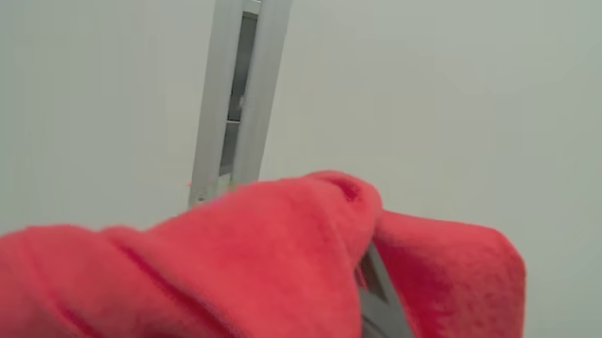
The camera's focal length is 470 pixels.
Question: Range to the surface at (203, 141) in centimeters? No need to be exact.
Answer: 60 centimetres

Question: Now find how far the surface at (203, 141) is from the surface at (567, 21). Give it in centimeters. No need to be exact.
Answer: 55 centimetres

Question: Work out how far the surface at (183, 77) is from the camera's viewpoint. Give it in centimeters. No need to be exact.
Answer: 57 centimetres

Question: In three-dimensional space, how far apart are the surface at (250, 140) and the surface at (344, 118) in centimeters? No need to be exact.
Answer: 13 centimetres

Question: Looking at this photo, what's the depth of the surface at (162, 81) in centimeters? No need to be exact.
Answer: 56 centimetres

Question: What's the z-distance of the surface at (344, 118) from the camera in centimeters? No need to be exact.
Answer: 63 centimetres

